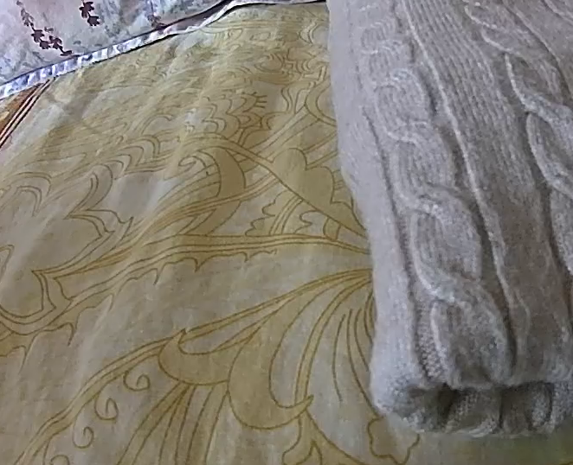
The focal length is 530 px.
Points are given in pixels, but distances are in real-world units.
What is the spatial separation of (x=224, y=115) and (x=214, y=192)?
0.168 feet

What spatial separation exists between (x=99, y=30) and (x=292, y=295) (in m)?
0.259

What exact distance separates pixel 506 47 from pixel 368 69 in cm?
3.3

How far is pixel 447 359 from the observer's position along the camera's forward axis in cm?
7.9

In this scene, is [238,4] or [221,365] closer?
[221,365]

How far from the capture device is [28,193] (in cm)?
23.1

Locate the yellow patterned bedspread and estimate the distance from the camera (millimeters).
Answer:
[176, 328], 147 millimeters

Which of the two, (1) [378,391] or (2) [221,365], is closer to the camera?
(1) [378,391]

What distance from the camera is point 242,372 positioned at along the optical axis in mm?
131

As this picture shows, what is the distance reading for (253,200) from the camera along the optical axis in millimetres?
181

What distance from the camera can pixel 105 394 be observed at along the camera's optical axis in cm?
13.5

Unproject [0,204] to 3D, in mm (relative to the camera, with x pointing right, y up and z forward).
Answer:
(-140, 21, 234)

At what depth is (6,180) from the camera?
0.250 metres

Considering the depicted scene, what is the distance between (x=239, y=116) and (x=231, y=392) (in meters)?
0.130

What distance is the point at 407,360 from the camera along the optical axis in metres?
0.082

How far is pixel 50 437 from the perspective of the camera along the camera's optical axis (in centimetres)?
12.9

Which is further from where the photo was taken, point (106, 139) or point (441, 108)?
point (106, 139)

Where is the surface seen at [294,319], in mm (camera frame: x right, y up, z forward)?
(2, -23, 139)
